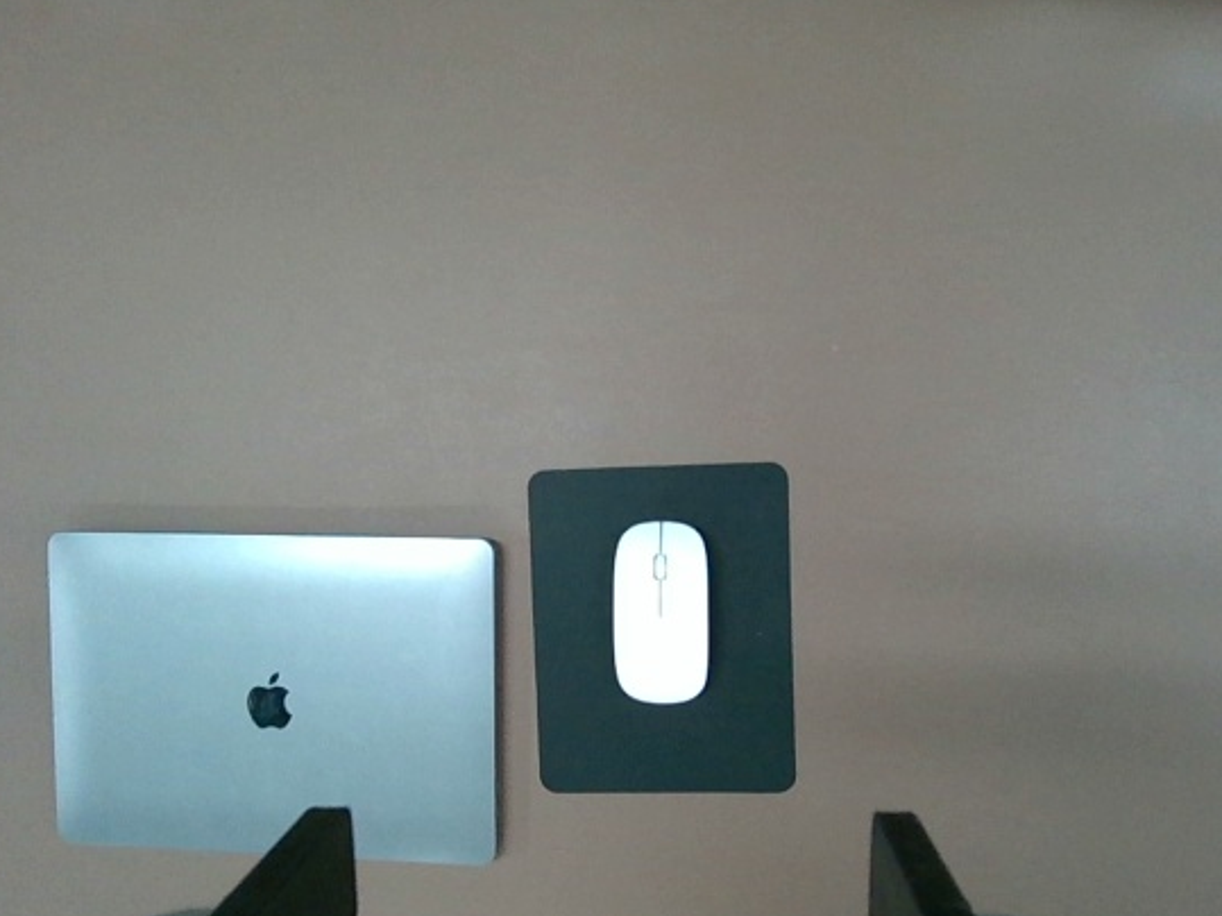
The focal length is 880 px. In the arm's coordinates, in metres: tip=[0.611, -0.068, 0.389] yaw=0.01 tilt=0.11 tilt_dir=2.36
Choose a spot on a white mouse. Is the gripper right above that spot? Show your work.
White mouse: at (663, 565)
Going straight down, the gripper lands at: (698, 617)
Offset right in the picture ≈ -0.021 m
Offset up in the picture ≈ 0.032 m
Picture right, in the arm's axes = (cos(yaw), sin(yaw)) = (cos(0.01), sin(0.01)) = (1.000, 0.010)
Picture up, in the arm's axes = (-sin(yaw), cos(yaw)) = (-0.010, 1.000)
Move = offset right × picture right + offset up × picture up = -0.021 × (1.000, 0.010) + 0.032 × (-0.010, 1.000) = (-0.021, 0.032) m
Target = tip + move = (0.611, -0.068) + (-0.021, 0.032) = (0.590, -0.036) m
Length of the move = √((-0.021)² + 0.032²) = 0.038 m
Lined up (within 0.02 m)? 0.038 ≥ 0.02, so no
